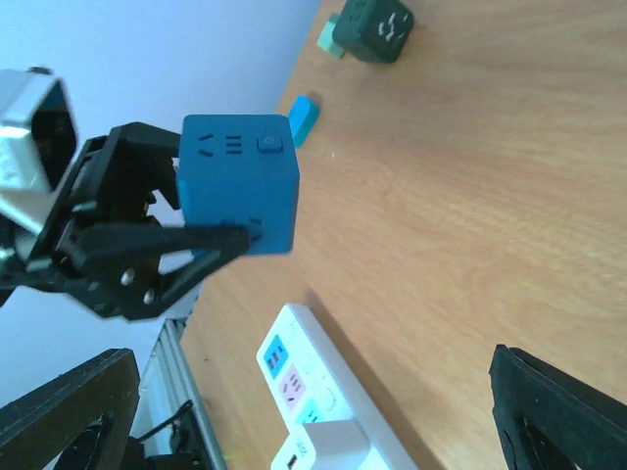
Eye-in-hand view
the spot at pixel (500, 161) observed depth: 0.288 m
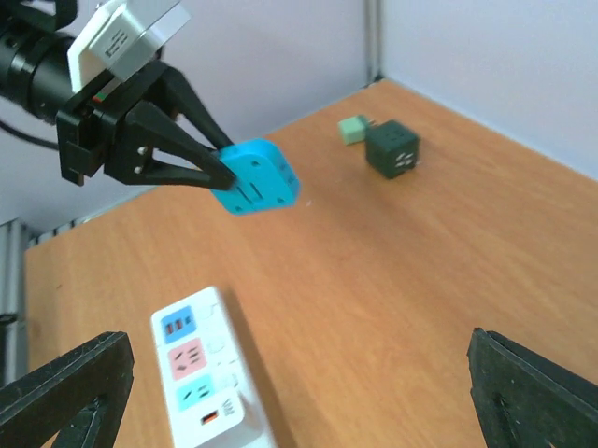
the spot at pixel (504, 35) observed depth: 0.482 m
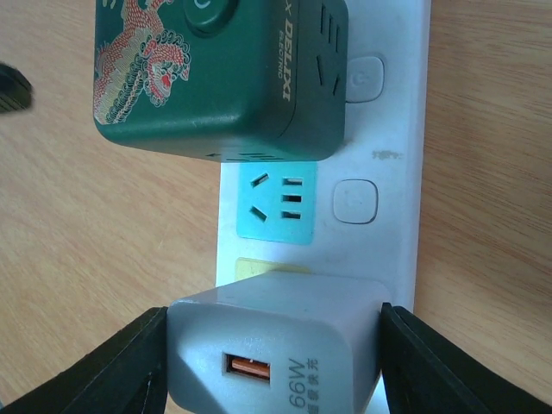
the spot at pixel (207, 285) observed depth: 0.186 m
